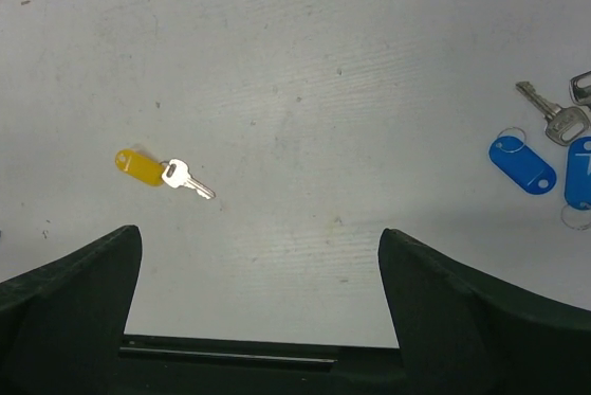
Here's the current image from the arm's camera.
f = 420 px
- Which object has less sideways clearance from the picture's left border, the yellow tag at [148, 171] or the blue tag at [588, 153]?
- the yellow tag
- If you're looking at the blue tag at [588, 153] in the image and want to look at the yellow tag at [148, 171] next, which way do you shift your gaze, right or left?
- left
